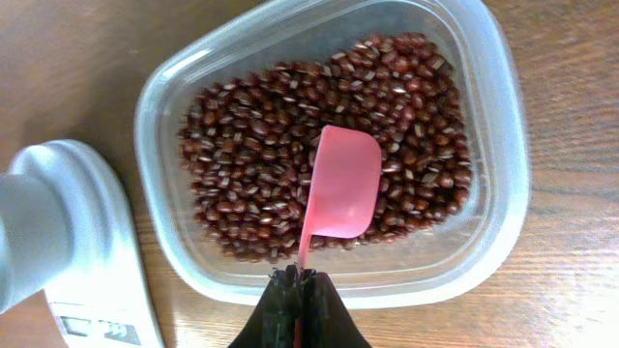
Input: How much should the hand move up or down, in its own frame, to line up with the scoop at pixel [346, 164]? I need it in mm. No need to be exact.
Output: 26 millimetres up.
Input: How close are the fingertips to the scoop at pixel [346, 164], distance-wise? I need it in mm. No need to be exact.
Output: About 46 millimetres.
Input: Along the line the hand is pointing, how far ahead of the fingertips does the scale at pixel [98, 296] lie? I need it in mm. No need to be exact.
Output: About 145 millimetres.
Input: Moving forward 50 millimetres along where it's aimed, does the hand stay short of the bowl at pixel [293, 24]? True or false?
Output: True.
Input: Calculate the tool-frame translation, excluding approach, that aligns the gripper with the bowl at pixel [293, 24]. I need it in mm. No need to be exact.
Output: 5 millimetres left, 73 millimetres up.
